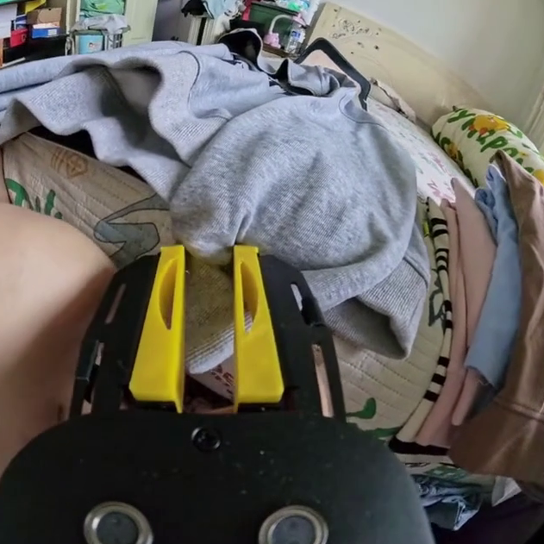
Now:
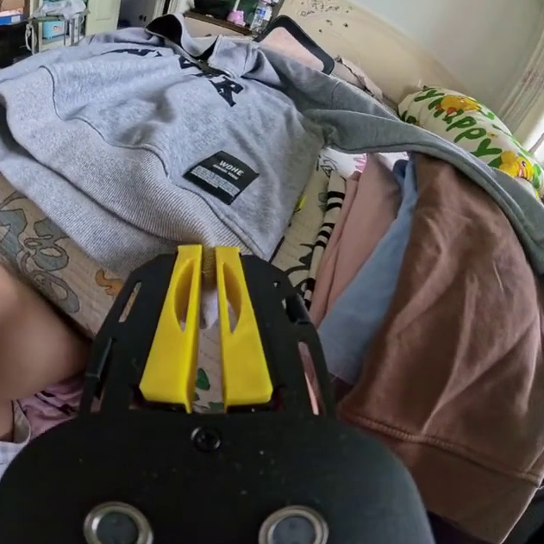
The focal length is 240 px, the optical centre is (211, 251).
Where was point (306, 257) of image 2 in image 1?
[437, 281]
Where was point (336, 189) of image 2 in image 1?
[437, 216]
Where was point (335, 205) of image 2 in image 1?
[442, 231]
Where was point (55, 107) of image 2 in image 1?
[196, 99]
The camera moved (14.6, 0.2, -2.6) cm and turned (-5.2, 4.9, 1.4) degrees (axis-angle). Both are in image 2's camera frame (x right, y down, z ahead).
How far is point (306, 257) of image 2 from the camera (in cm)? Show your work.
In image 1: (437, 281)
Lens distortion: too large to triangulate
Estimated depth ≈ 26.3 cm
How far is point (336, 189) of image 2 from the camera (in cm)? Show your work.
In image 1: (437, 216)
Lens distortion: too large to triangulate
Estimated depth ≈ 32.5 cm
